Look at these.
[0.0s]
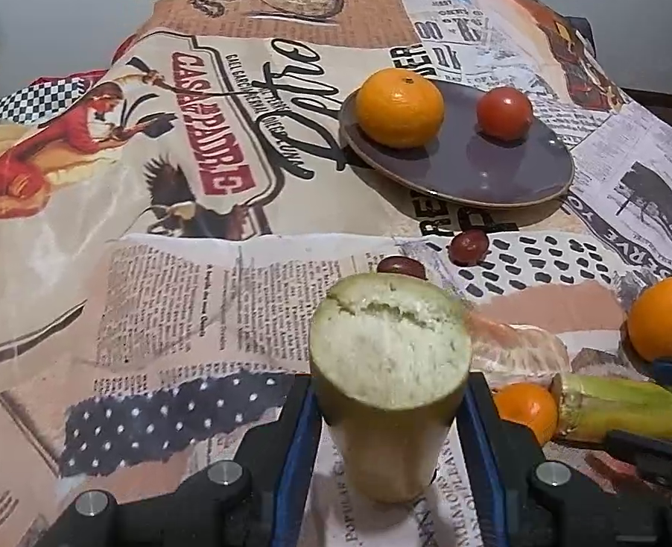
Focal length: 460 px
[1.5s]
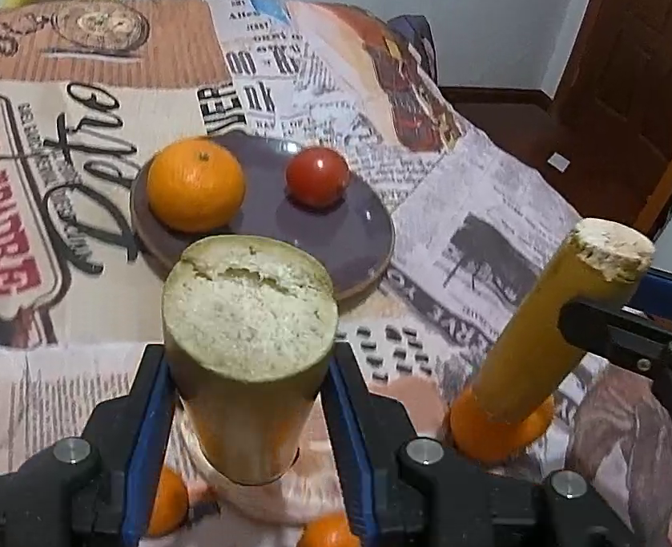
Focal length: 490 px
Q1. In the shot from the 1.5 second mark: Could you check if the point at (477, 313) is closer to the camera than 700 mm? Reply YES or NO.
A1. YES

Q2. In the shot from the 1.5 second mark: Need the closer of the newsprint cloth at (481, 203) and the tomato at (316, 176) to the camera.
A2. tomato

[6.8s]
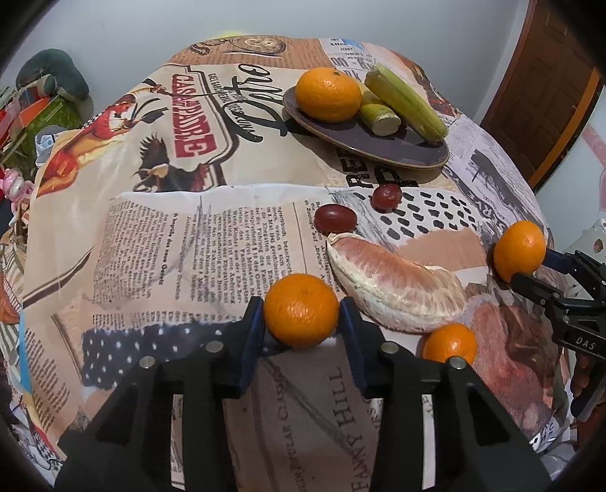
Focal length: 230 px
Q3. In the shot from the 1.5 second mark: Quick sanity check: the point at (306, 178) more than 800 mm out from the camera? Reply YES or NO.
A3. NO

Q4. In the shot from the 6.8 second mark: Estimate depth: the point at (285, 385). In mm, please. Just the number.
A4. 96

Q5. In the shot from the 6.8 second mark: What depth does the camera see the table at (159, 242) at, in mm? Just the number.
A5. 132

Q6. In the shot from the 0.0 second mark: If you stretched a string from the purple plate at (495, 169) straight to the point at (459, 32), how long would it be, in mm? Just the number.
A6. 303

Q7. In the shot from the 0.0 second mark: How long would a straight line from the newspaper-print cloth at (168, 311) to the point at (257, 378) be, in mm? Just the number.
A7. 67

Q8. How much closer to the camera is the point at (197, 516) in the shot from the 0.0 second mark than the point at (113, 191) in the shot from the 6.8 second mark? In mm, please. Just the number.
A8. 81

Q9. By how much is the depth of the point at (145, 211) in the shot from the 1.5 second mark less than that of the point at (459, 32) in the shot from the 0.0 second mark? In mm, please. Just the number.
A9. 216

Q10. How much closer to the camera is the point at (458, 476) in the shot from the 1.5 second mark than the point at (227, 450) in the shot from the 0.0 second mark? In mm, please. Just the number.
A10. 113

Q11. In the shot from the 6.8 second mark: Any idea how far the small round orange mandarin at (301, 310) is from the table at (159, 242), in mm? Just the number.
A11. 104

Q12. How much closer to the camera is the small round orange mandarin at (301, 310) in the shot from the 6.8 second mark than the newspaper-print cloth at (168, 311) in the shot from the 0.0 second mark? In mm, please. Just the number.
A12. 139

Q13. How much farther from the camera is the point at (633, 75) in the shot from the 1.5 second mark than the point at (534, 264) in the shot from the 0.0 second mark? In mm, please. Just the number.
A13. 1402

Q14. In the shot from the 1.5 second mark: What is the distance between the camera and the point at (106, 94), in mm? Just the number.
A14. 444

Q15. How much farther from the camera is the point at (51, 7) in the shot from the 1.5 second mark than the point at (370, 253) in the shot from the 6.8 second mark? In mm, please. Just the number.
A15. 357

